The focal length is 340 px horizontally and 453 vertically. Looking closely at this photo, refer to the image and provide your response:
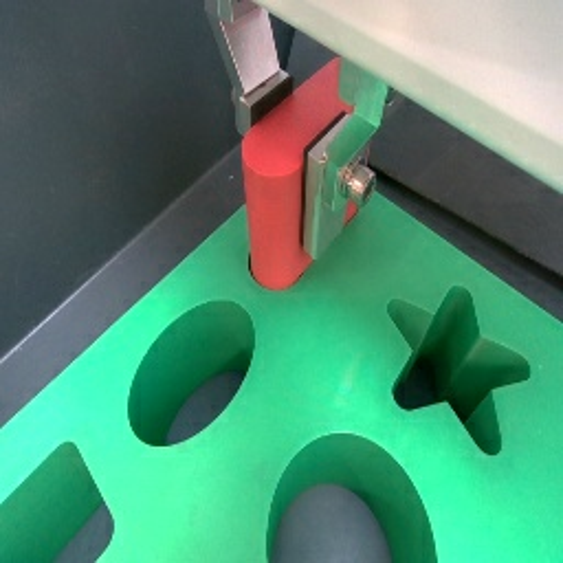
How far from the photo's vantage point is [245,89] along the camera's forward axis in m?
0.116

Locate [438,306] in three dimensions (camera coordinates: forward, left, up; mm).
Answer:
(144, -69, -8)

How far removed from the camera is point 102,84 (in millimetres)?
201

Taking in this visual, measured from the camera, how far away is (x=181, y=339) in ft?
0.495

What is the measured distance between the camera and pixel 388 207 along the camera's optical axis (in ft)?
0.572

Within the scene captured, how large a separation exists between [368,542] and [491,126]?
12.6cm

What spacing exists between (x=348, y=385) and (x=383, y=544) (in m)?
0.058

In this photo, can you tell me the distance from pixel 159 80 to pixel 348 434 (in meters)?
0.203

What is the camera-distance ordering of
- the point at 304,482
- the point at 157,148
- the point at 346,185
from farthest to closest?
the point at 157,148
the point at 304,482
the point at 346,185

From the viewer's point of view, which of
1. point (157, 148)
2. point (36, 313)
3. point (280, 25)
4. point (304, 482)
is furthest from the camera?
point (280, 25)

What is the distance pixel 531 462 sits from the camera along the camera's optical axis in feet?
0.381

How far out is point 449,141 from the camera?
9.28 inches

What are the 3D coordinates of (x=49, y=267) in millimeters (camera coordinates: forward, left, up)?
(204, 136, 6)

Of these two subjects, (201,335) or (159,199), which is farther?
(159,199)

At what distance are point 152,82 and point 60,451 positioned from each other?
0.175 m

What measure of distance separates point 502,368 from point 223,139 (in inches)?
8.81

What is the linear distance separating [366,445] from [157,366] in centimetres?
8.6

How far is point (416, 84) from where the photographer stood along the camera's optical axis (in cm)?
7.4

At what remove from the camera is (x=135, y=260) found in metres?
0.230

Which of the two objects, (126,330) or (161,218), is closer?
(126,330)

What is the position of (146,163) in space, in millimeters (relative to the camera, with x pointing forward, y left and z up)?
(234, 88, 60)

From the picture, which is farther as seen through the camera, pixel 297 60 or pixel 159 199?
pixel 297 60

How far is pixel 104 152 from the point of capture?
21.2cm
